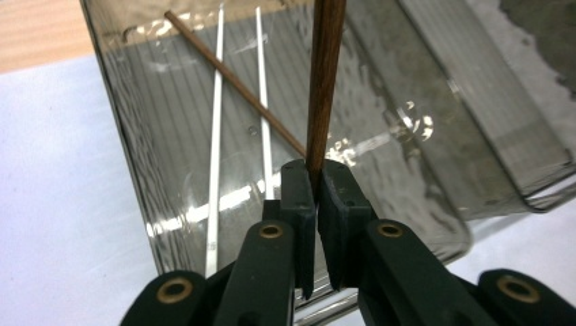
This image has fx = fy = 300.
The spot at [560, 78] sits 26 centimeters from the camera.
Of the spot at [531, 193] and the dark wooden chopstick at pixel [325, 82], the one with the larger depth is the spot at [531, 193].
The estimated depth of the spot at [572, 173] from the camera is 26 centimeters.
In the real scene, the dark wooden chopstick at pixel [325, 82] and the spot at [470, 15] are separated by 32 centimeters, point to point.
Checking the spot at [235, 185] against the spot at [470, 15], the farther from the camera turns out to be the spot at [470, 15].
